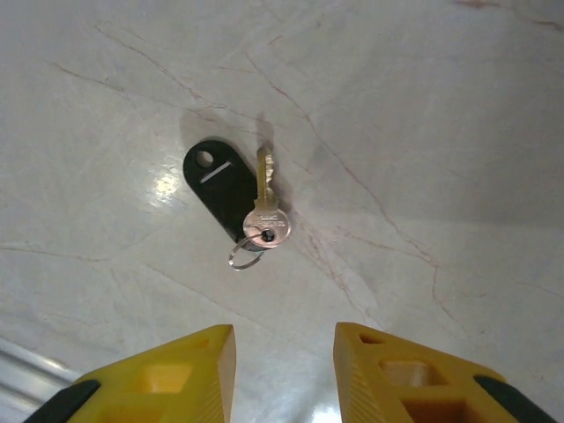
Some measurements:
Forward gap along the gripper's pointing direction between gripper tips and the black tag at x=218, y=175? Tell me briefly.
5cm along the approach axis.
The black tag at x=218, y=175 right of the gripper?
no
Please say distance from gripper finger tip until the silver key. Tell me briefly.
5cm.
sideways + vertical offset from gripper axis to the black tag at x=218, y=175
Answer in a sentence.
Move 2cm left and 3cm up.
